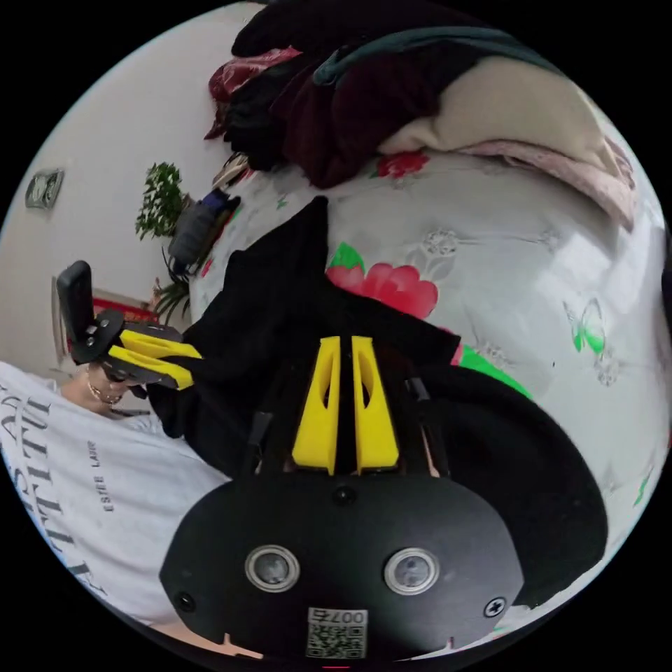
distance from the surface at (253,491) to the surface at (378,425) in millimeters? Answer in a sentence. My estimate is 48 millimetres.
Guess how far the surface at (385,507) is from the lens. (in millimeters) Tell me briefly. Roughly 40 millimetres.
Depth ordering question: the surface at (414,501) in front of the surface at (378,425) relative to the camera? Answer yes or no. Yes
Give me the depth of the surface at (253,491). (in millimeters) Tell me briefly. About 44 millimetres from the camera.
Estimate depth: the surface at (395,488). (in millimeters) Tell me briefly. Roughly 44 millimetres from the viewpoint.
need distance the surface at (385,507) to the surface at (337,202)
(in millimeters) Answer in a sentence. They're about 349 millimetres apart.
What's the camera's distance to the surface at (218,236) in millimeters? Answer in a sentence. I'd say 559 millimetres.
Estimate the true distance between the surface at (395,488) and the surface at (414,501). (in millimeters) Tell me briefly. About 6 millimetres apart.
